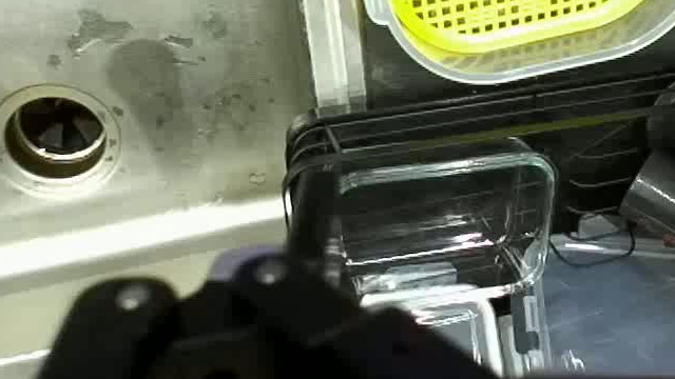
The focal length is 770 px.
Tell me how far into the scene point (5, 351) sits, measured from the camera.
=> ~70.4 cm
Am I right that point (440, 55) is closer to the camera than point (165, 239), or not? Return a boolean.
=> true
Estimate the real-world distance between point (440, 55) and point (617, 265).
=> ~25.7 cm
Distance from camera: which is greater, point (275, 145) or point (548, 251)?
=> point (275, 145)
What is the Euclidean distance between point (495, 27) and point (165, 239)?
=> ~38.3 cm
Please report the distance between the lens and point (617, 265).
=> ~66.0 cm
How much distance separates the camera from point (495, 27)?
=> ~58.7 cm
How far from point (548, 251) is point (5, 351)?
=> ~46.9 cm
